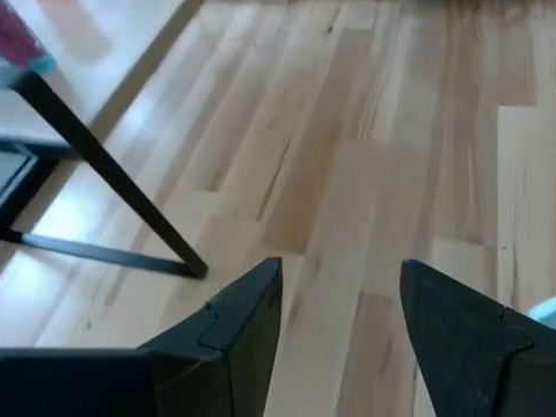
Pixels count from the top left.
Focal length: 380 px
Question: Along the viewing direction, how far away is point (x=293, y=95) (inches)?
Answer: About 14.8 inches

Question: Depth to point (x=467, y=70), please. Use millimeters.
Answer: About 344 millimeters

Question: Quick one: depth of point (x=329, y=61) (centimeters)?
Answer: About 39.5 centimeters

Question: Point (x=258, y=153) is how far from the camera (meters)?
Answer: About 0.343 meters

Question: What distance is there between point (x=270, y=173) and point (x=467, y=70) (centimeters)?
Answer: About 21.5 centimeters

